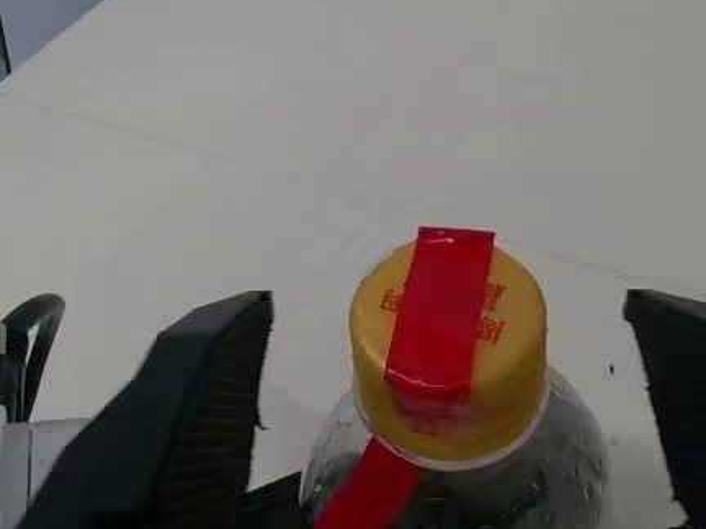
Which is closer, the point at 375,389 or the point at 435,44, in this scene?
the point at 375,389

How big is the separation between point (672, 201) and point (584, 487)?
0.22m

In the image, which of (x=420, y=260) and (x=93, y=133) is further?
(x=93, y=133)

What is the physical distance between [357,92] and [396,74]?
0.03m

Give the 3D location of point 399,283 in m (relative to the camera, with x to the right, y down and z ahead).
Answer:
(0.007, 0.003, 0.092)

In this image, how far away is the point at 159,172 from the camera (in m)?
0.43

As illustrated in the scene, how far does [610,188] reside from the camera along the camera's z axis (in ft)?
1.02

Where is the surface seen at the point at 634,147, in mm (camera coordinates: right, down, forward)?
(145, -60, 322)

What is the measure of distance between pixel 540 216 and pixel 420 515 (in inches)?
9.05

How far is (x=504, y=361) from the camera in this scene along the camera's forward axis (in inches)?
3.27

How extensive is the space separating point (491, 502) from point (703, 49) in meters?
0.34

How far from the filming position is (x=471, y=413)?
0.09 metres

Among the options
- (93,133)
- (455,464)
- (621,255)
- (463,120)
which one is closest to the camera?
(455,464)

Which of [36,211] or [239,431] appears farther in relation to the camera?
[36,211]

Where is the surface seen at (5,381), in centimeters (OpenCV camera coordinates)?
(-7.1, 2.4, 13.4)

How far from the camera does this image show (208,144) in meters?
0.43

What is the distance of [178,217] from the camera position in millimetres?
397

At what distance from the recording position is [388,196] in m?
0.35

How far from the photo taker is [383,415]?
0.287ft

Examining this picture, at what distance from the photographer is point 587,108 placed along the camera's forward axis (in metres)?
0.35

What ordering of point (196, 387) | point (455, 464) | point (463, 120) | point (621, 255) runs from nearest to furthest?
point (196, 387) → point (455, 464) → point (621, 255) → point (463, 120)

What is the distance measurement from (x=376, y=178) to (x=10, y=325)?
9.69 inches

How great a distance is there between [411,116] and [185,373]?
338 millimetres
